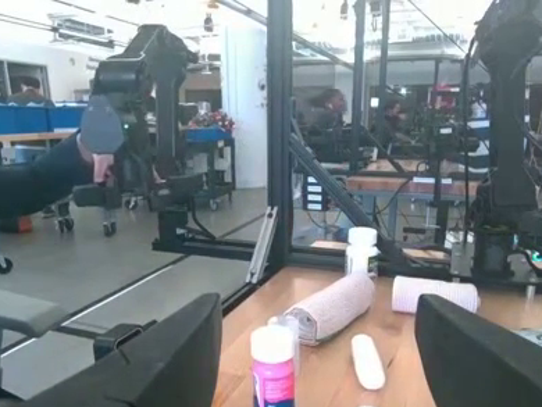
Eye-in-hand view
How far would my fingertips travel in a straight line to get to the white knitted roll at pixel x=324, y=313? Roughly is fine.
~416 millimetres

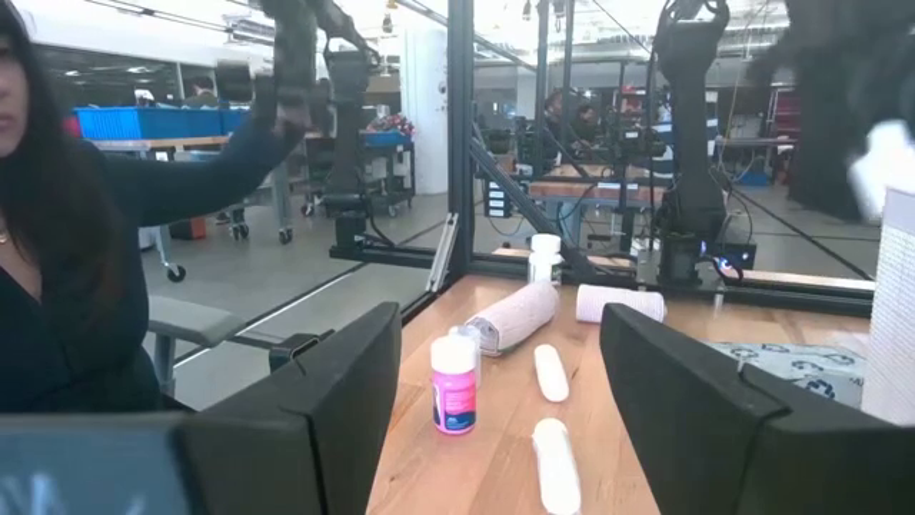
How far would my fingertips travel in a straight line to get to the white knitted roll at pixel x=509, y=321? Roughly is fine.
~420 millimetres

